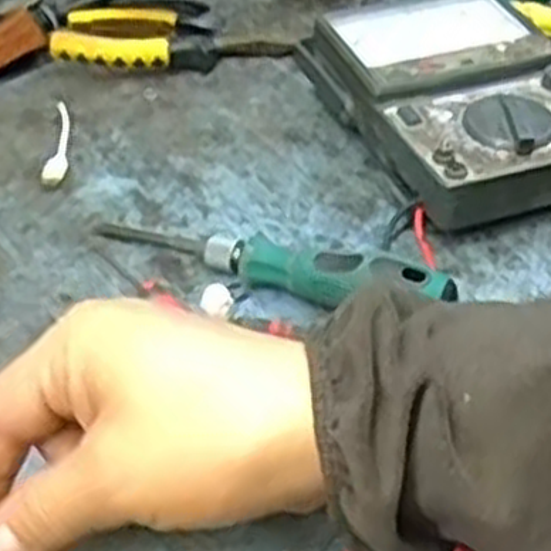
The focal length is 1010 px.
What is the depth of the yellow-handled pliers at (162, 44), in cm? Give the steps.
Opposite edges: (48, 40), (300, 44)
Actual span across the view ≈ 14.8 cm
Span in the image = √((300 - 48)² + (44 - 40)²) = 252 px
Depth = focal length × actual span / span in the image = 1010 × 14.8 / 252 = 59.3 cm
